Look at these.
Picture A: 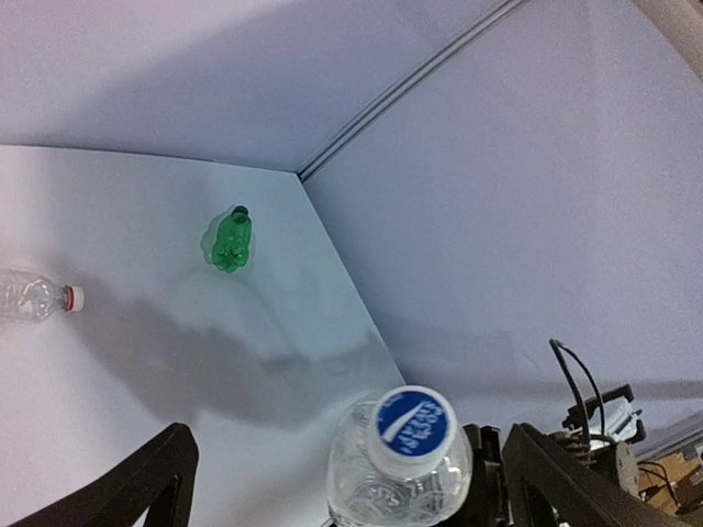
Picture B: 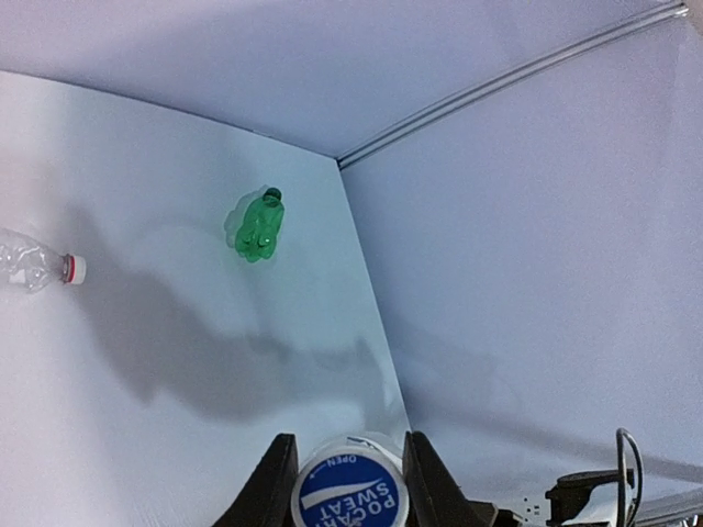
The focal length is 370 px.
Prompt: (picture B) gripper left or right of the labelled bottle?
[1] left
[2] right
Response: 2

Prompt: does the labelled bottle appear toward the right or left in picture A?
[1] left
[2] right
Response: 1

